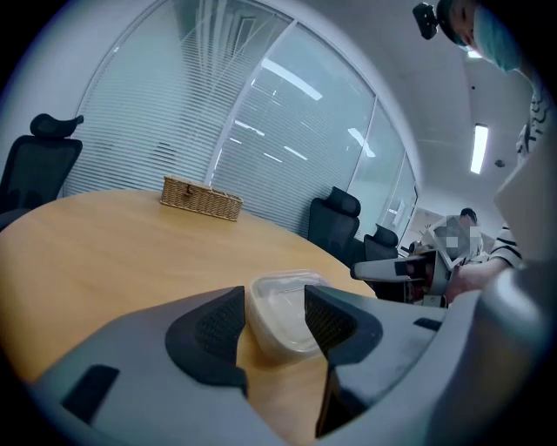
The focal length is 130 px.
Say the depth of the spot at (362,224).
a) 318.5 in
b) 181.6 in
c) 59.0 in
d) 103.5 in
c) 59.0 in
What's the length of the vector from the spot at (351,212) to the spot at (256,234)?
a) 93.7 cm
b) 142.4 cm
a) 93.7 cm
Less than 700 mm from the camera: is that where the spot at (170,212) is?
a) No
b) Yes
b) Yes
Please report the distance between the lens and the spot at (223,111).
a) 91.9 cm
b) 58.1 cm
b) 58.1 cm
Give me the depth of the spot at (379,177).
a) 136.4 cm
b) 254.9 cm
a) 136.4 cm
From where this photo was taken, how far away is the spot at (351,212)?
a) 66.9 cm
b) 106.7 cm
b) 106.7 cm
